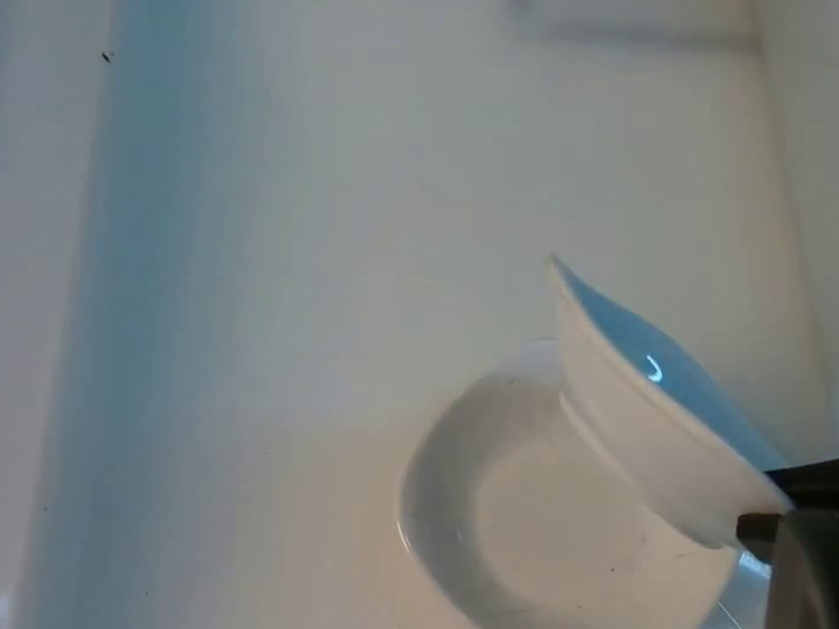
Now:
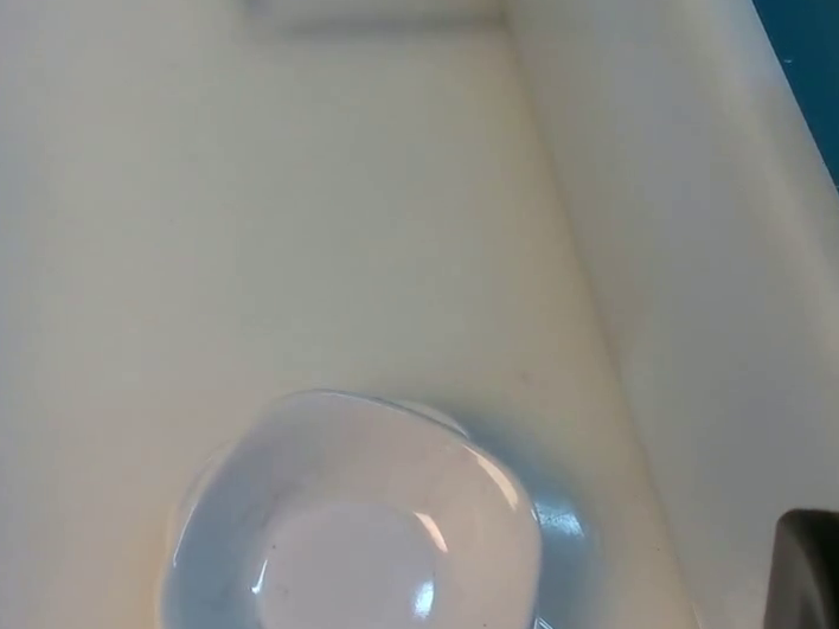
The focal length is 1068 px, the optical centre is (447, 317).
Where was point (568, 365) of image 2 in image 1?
[780, 381]
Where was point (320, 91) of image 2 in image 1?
[574, 91]
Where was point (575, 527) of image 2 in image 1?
hidden
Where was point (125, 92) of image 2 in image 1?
[397, 69]
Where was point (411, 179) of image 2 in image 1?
[649, 183]
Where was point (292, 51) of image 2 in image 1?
[552, 51]
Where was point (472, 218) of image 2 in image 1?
[703, 228]
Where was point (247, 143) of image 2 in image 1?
[500, 129]
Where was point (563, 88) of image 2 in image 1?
[814, 115]
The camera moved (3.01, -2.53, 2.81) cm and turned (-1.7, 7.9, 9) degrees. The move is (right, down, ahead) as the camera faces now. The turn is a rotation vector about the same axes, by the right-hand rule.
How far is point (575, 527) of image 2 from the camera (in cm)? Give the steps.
Match in image 1: hidden, so can't triangulate
Depth ≈ 43.3 cm
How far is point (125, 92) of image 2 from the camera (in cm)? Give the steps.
Match in image 1: (397, 69)
Lens distortion: small
Corrected for the turn = (397, 69) rotated by (1.7, -7.9, -9) degrees = (205, 53)
Parallax in x = 205 − 125 = 80 px
Pixels from centre = 205 − 447 = -242 px
Depth = (focal length × move right − pixels from centre × move ahead) / parallax = (1068 × 3.01 − (-242) × 2.81) / 80 = (3214.68 − (-680.02)) / 80 = 3894.7 / 80 = 48.7 cm
